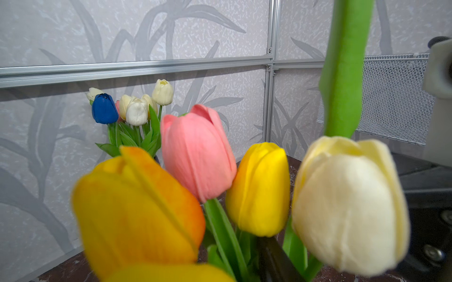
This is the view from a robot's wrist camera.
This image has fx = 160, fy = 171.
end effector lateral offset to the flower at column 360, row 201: right by 4 cm
